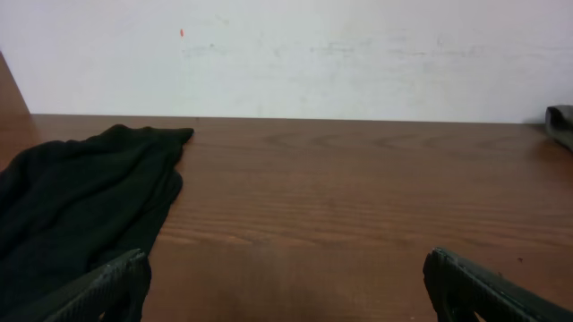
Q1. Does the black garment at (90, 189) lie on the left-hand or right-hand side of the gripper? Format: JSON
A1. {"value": "left"}

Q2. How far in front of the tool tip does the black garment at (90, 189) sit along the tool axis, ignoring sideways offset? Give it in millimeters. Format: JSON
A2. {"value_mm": 230}

